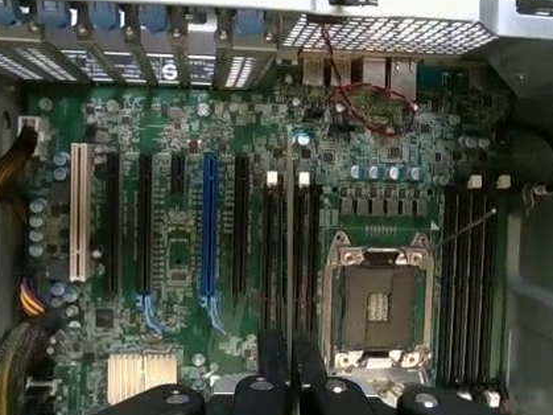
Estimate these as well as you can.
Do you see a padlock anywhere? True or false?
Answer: false
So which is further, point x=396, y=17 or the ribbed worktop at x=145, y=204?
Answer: not visible
At which pixel can you see a socket, and how far away, in cm?
Answer: x=378, y=303, 36.3 cm
